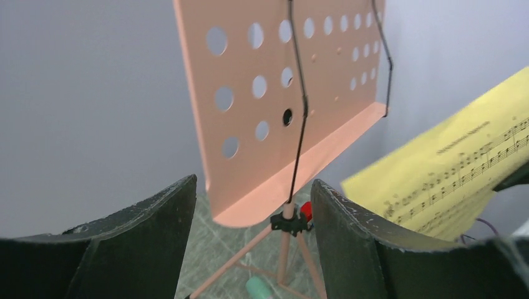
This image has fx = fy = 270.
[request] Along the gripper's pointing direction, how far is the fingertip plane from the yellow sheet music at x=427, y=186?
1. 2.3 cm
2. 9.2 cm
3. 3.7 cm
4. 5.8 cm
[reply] 1.
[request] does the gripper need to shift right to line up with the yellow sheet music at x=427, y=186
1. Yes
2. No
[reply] 1.
